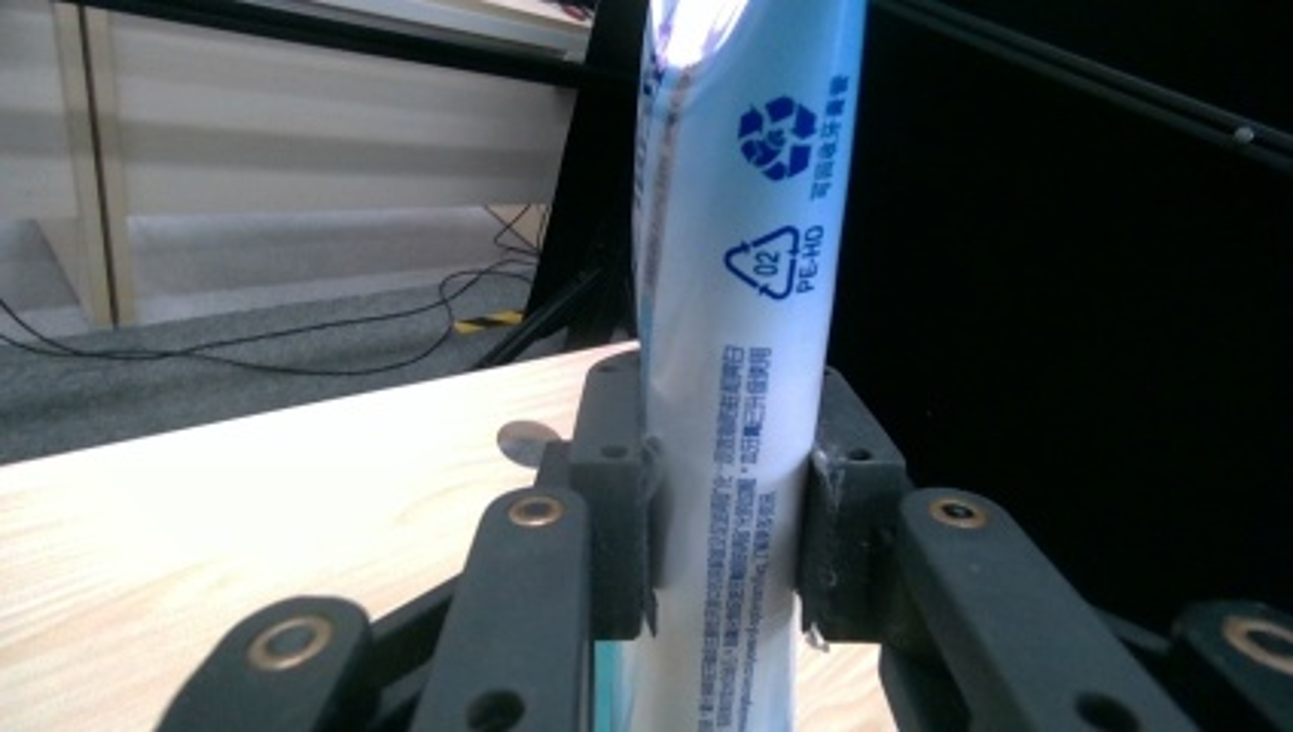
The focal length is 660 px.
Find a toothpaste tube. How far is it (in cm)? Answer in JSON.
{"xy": [751, 62], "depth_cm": 6.6}
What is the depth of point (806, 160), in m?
0.069
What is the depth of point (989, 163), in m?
1.011
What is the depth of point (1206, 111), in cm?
82.8
